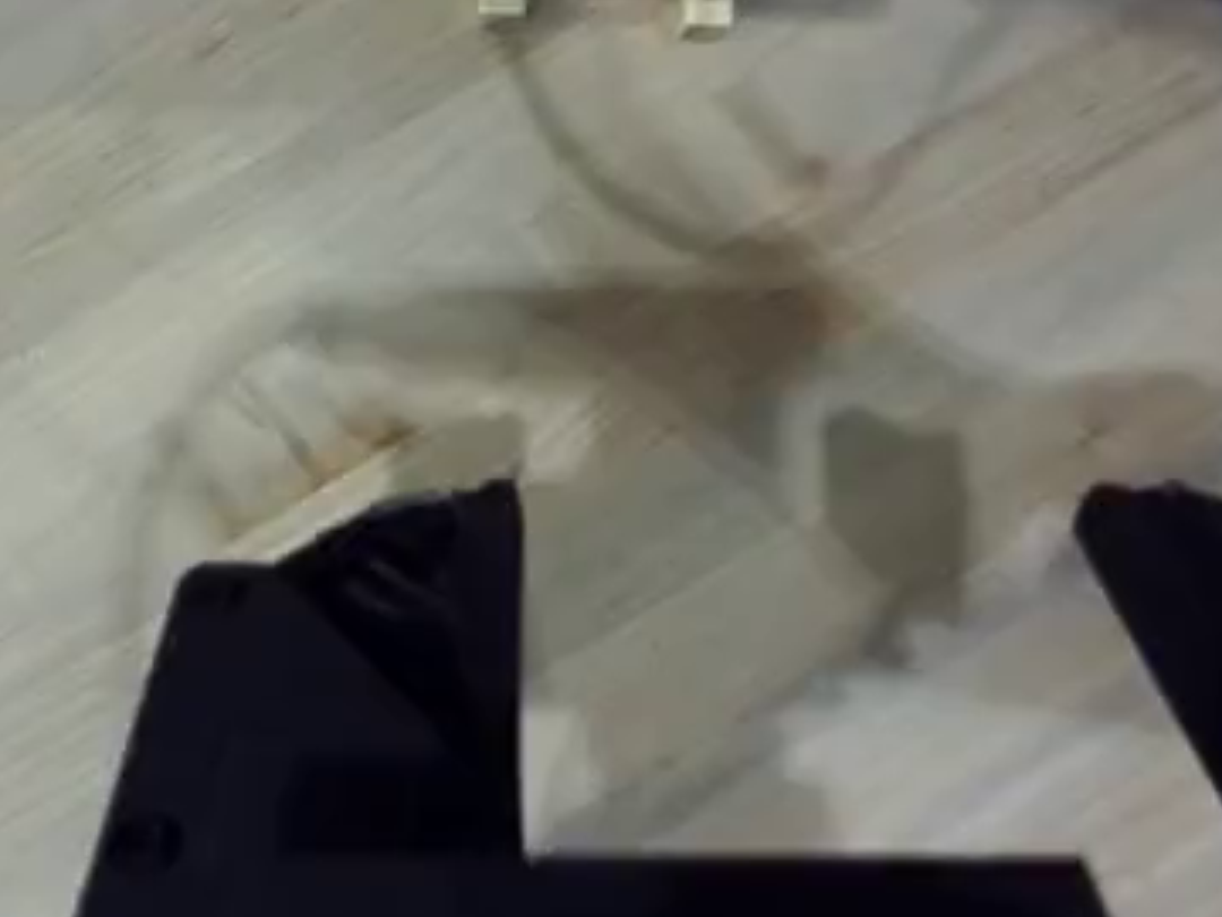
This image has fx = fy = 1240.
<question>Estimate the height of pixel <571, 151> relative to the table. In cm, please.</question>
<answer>0.0 centimeters</answer>
